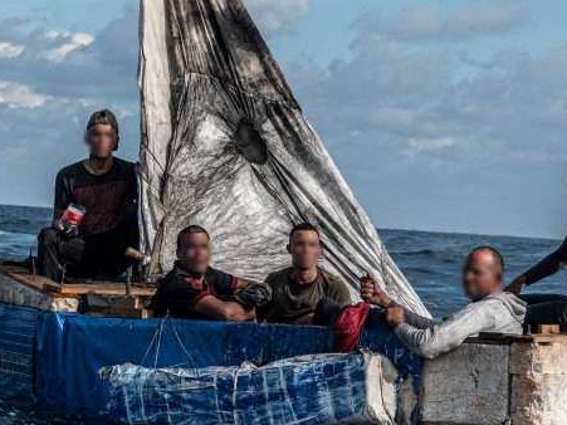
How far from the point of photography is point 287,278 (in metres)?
21.0

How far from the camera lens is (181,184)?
85.4 ft

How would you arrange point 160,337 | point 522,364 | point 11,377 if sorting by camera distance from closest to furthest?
point 522,364
point 160,337
point 11,377

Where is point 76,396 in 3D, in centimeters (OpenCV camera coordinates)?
(-165, 147, 2237)

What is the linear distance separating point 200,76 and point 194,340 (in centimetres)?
691

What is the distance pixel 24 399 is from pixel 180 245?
120 inches

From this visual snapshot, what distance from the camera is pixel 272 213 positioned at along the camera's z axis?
26.5 m

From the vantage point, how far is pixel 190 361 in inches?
795

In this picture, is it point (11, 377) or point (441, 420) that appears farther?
point (11, 377)

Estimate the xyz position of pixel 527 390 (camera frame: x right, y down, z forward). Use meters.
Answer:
(1.51, 1.10, 17.41)

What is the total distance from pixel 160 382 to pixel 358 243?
606 centimetres

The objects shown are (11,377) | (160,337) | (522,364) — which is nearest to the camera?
(522,364)

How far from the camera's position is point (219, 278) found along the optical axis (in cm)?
2224

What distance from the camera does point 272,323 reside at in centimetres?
1961

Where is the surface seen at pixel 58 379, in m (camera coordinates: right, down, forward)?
(-1.82, 1.35, 22.79)

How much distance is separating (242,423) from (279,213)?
7389 millimetres

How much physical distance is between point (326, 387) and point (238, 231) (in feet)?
26.5

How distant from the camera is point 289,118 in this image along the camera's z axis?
26.3m

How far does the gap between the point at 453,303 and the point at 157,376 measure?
1156 inches

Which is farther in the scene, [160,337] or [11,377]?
[11,377]

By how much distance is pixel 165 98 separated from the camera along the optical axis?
26607mm

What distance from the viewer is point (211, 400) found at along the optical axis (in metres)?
19.6

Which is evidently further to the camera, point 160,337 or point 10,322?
point 10,322
